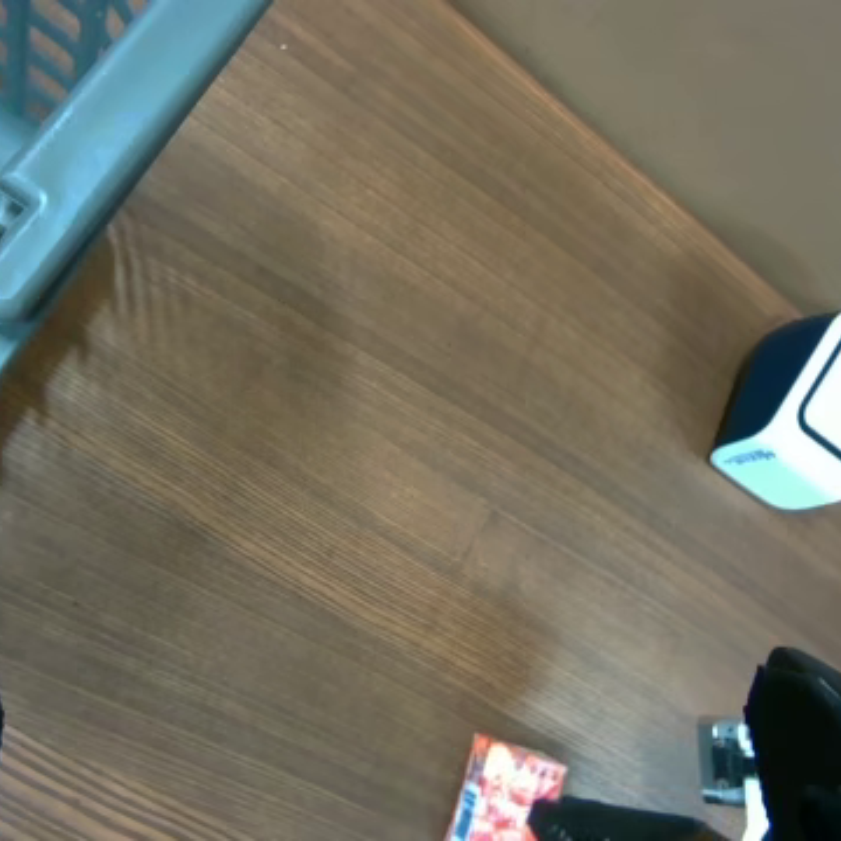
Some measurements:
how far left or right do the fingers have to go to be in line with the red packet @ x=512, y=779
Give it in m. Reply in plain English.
Measured sideways from the fingers, the position of the red packet @ x=512, y=779 is 0.078 m to the right.
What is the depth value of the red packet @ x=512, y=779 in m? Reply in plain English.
The distance from the camera to the red packet @ x=512, y=779 is 0.443 m.
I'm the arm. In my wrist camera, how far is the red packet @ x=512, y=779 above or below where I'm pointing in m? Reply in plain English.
From the hand camera's perspective, the red packet @ x=512, y=779 is offset from the gripper centerline by 0.310 m down.
